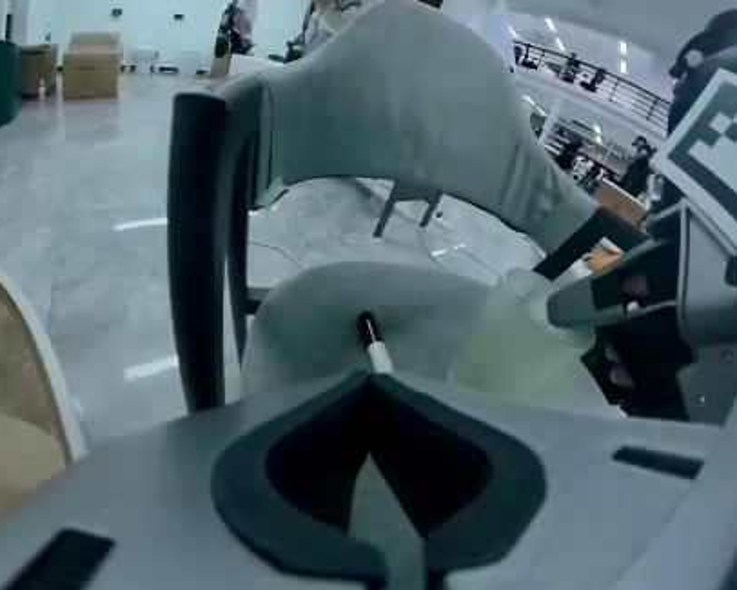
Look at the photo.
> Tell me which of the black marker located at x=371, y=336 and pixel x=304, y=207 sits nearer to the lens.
The black marker located at x=371, y=336.
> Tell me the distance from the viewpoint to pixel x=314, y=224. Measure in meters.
Roughly 1.195 metres.
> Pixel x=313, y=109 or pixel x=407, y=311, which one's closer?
Pixel x=313, y=109.
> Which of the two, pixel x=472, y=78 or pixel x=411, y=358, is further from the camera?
Pixel x=472, y=78.
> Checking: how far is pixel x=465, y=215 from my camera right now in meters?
Roughly 1.965 metres.
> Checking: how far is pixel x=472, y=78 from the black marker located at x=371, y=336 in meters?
Roughly 0.393 metres.
